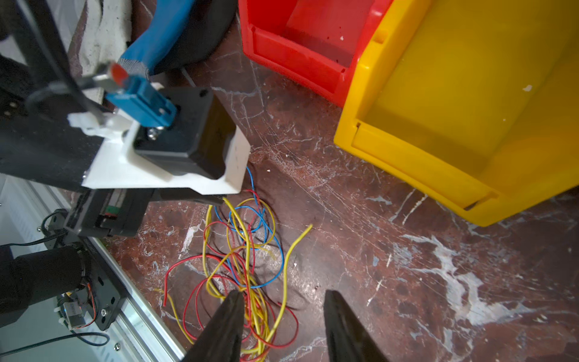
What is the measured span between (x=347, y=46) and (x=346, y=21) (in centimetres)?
2.3

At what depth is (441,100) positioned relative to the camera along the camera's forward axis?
0.173m

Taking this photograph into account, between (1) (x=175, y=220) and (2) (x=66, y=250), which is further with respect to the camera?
(2) (x=66, y=250)

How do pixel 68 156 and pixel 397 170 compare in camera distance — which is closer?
pixel 68 156

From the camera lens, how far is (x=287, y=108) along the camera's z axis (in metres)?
0.221

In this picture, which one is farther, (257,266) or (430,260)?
(257,266)

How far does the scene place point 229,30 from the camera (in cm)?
24.8

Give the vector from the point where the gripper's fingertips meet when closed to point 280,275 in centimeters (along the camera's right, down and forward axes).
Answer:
(-0.3, 4.3, 12.4)

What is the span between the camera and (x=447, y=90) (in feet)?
0.564

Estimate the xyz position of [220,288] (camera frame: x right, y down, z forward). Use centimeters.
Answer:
(-7.5, 11.8, 24.4)

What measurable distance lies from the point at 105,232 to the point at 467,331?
27.5 centimetres

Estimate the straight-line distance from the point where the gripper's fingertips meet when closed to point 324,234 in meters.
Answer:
0.117

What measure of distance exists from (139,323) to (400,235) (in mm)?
353

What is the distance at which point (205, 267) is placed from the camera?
0.247m

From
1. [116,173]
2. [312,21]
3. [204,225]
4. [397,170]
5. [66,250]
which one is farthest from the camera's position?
[66,250]

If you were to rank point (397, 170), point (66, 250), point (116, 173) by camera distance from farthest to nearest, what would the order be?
point (66, 250), point (397, 170), point (116, 173)

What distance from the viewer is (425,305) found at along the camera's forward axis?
17.6 cm

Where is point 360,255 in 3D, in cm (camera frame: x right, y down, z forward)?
(7.4, 6.5, 19.4)

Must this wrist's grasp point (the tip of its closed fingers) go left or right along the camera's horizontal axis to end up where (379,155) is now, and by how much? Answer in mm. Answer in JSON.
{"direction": "right", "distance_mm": 74}

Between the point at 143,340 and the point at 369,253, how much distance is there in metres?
0.321

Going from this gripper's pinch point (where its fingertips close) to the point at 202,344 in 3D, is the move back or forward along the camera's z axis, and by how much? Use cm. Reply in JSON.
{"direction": "back", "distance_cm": 3.3}

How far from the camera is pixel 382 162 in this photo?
15.9 cm

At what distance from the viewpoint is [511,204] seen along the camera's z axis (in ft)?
0.396

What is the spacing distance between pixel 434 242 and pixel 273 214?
14.9cm

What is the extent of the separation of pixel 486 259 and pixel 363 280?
3.81 inches

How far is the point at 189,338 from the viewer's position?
257 mm

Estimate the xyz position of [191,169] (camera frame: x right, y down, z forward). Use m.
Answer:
(-0.043, -0.006, 0.096)
